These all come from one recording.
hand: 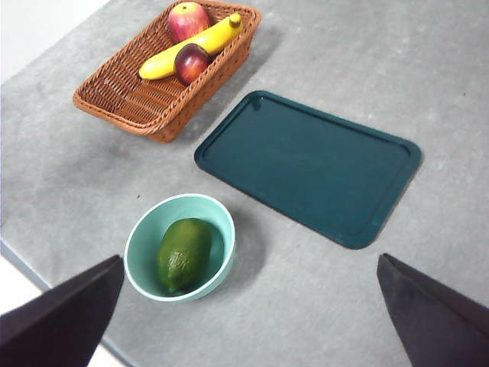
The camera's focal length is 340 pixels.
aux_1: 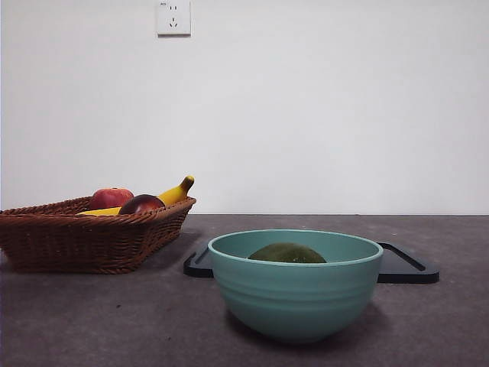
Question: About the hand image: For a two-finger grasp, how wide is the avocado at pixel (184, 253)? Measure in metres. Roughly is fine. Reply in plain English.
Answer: Best guess: 0.05 metres.

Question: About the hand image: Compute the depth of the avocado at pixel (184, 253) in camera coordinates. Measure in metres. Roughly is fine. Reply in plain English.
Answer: Roughly 0.36 metres from the viewpoint.

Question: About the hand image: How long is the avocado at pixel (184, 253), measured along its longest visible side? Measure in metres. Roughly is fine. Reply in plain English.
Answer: I make the avocado at pixel (184, 253) about 0.08 metres.

